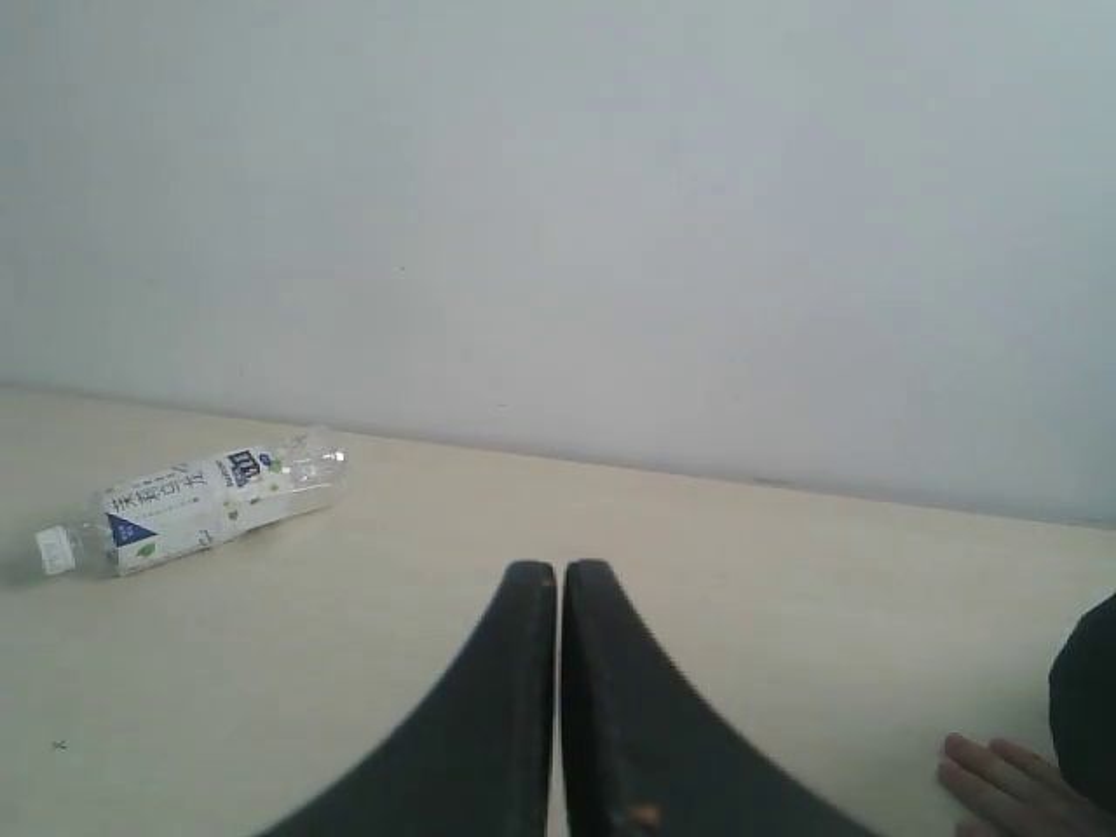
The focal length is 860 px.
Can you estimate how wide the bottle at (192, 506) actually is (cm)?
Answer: 6.1 cm wide.
